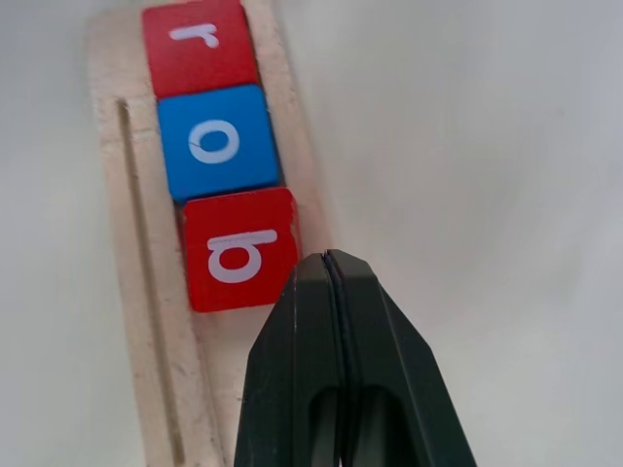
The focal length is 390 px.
distance from camera to the wooden tray, in centimeters? 10.4 centimetres or so.
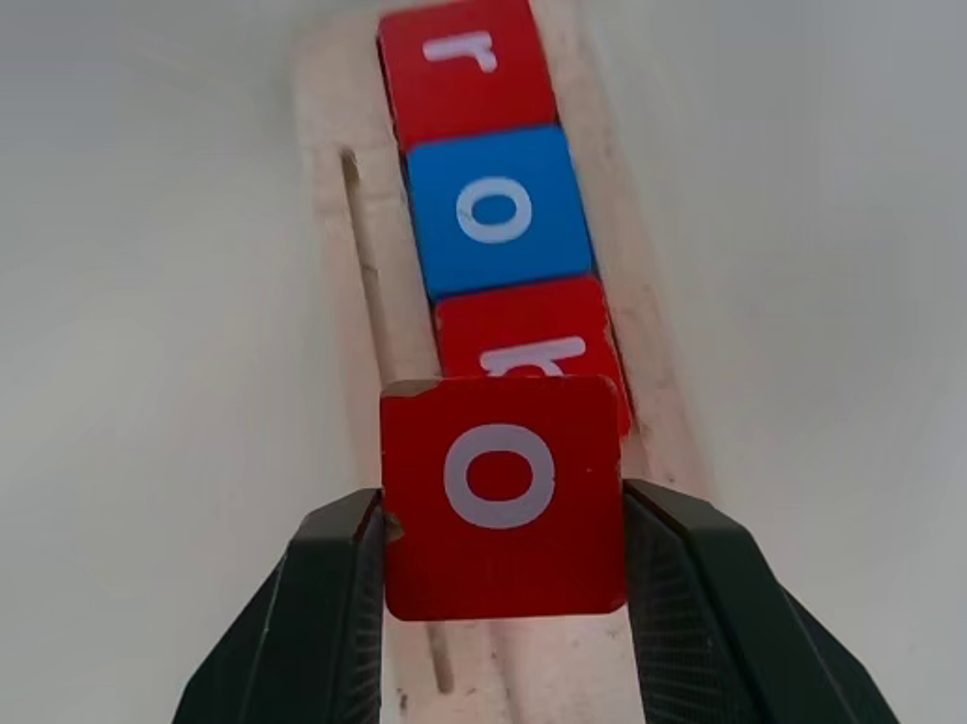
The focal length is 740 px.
distance from camera to the blue block, in centimeters? 13.7 centimetres or so.
